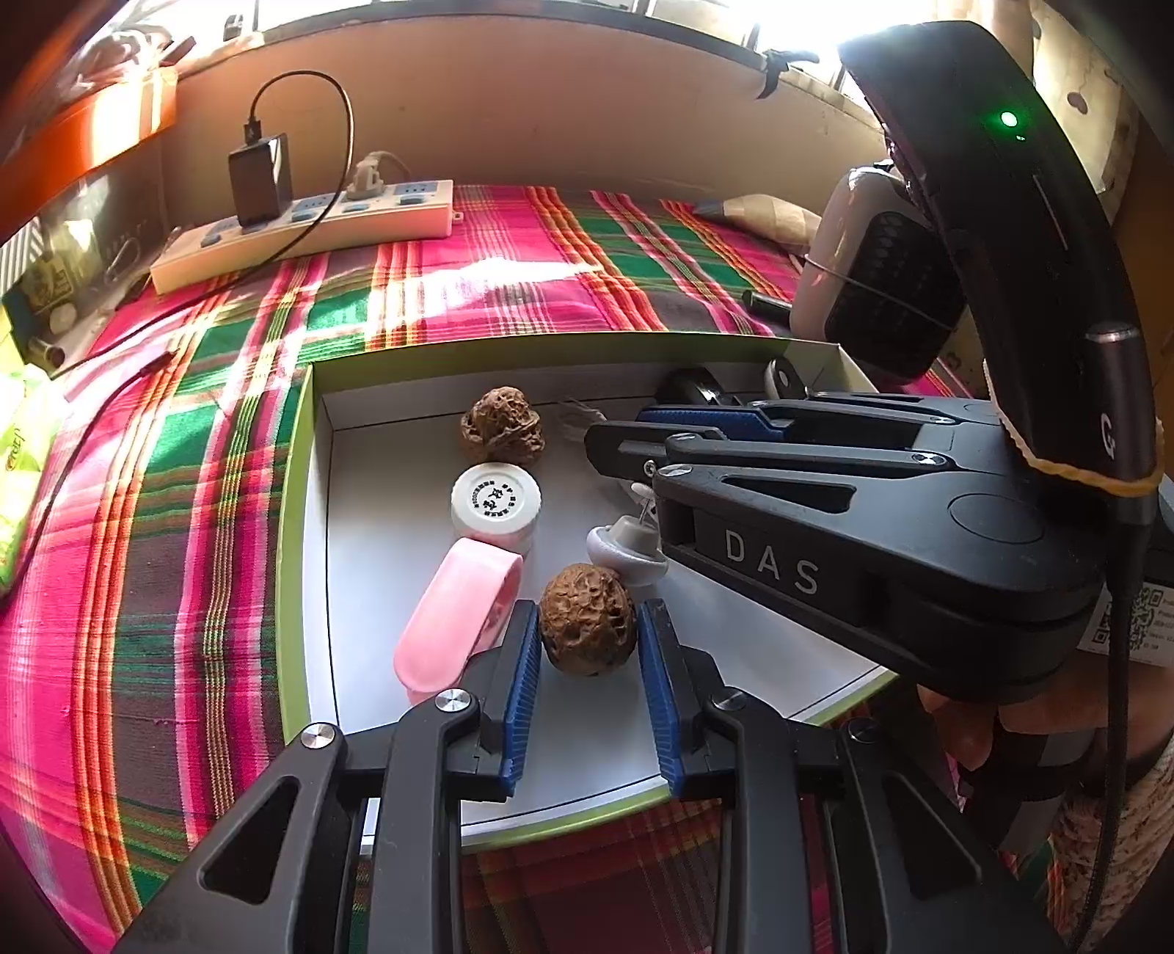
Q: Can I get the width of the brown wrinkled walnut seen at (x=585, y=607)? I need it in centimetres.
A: approximately 2.4 cm
